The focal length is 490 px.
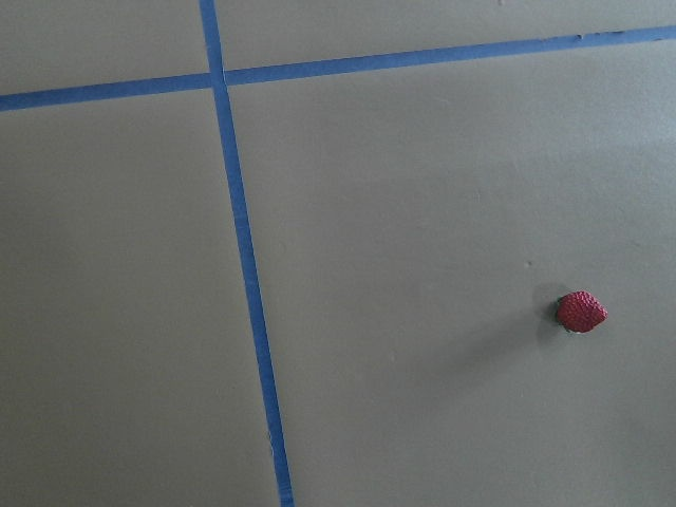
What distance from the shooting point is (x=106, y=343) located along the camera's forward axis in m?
0.329

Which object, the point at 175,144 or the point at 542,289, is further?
the point at 542,289

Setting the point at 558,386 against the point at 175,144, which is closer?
the point at 175,144

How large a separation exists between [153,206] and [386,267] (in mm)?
164

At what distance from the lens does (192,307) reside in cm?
33.5

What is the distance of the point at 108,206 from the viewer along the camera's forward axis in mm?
323

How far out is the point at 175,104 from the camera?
0.324 meters

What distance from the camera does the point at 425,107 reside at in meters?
0.347

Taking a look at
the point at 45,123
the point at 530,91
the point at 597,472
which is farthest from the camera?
the point at 597,472

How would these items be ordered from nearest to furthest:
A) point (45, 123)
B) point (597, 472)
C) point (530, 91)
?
1. point (45, 123)
2. point (530, 91)
3. point (597, 472)

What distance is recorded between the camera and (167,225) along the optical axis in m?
0.329

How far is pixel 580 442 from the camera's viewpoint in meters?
0.381

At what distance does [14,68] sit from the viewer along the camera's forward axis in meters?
0.309

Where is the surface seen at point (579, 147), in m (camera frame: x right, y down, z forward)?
(0.179, -0.081, 0.365)

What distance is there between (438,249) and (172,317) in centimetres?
19.2

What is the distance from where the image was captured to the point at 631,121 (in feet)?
1.210

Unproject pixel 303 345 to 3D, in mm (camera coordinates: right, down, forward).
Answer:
(-25, 63, 347)

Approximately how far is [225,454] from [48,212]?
0.202m

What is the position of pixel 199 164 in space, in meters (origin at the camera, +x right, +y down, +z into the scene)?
(-0.093, -0.062, 0.329)

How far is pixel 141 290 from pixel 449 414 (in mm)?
238

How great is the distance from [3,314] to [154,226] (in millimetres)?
112

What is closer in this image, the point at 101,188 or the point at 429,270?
the point at 101,188

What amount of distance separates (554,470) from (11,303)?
1.339 ft
